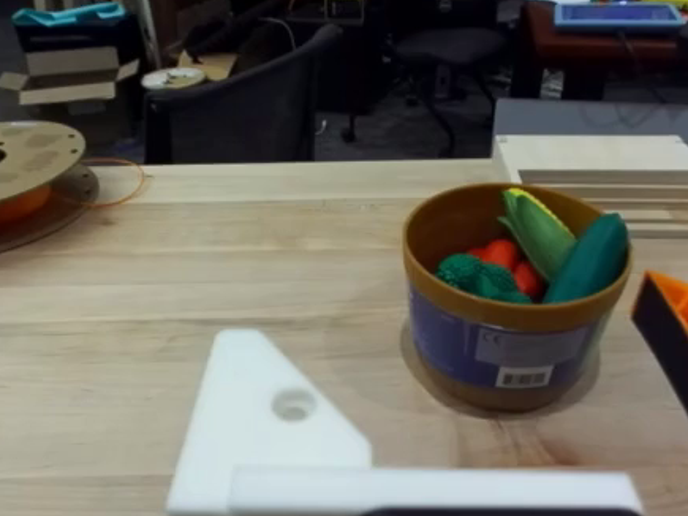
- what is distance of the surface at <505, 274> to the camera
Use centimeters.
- 35.0 centimeters
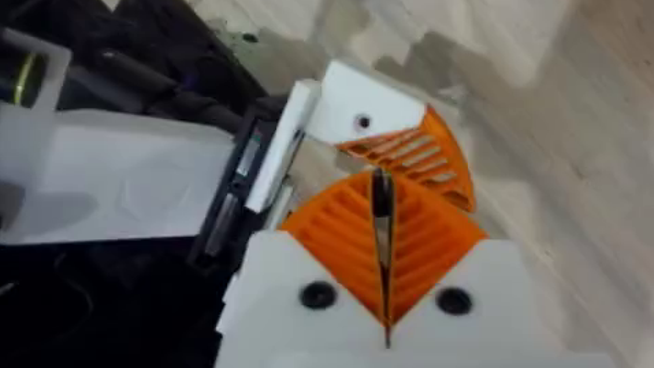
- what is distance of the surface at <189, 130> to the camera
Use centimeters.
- 24.1 centimeters
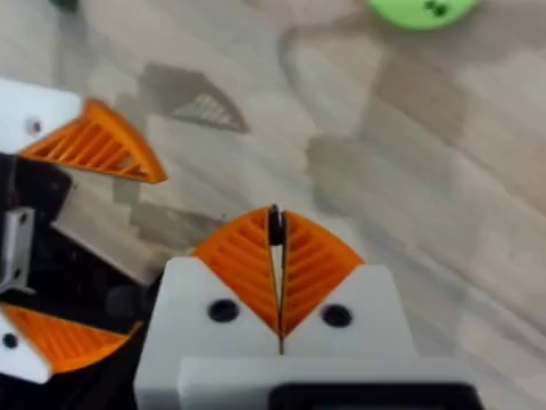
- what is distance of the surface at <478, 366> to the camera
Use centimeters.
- 42.3 centimeters
